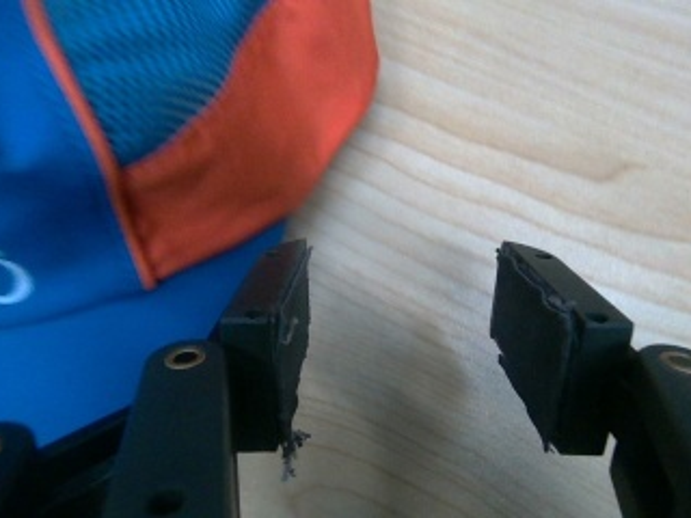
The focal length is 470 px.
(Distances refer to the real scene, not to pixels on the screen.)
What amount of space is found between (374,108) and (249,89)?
63 mm

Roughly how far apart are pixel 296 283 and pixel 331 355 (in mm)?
44

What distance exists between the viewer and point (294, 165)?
4.44 inches

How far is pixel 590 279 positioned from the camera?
0.133 meters

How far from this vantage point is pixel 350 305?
4.99 inches

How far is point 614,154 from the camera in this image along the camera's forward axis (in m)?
0.149

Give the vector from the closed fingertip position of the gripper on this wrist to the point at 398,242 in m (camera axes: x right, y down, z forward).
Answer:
(0.004, -0.011, 0.022)

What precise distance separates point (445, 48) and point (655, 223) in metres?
0.089

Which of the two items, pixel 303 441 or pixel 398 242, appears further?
pixel 398 242

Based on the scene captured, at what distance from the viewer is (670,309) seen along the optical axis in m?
0.130

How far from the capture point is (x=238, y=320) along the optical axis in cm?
6.8

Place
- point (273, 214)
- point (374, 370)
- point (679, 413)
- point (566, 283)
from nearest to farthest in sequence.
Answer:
point (679, 413) → point (566, 283) → point (273, 214) → point (374, 370)

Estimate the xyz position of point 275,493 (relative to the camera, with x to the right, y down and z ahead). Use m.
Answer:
(-0.016, 0.054, 0.109)

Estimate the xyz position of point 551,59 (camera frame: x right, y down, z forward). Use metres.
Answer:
(0.073, -0.071, 0.164)

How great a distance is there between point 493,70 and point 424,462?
0.128m

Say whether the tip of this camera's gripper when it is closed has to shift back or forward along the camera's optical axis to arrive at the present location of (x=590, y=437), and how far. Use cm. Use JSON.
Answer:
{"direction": "back", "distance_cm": 3.8}

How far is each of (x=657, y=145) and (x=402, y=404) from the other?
12.0 centimetres

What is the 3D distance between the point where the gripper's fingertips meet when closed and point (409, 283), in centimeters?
1.9

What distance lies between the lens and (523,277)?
0.085m

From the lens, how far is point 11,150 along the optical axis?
0.068 m

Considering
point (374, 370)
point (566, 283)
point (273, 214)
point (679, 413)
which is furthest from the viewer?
point (374, 370)

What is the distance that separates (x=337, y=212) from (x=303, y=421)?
58mm

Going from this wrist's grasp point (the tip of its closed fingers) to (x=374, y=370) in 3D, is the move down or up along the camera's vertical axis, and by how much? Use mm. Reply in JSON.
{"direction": "down", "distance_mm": 22}

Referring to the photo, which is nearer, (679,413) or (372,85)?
(679,413)

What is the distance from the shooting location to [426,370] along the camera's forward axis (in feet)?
0.399

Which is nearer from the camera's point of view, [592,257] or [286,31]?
[286,31]

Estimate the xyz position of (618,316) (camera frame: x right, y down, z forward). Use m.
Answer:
(0.041, 0.009, 0.069)
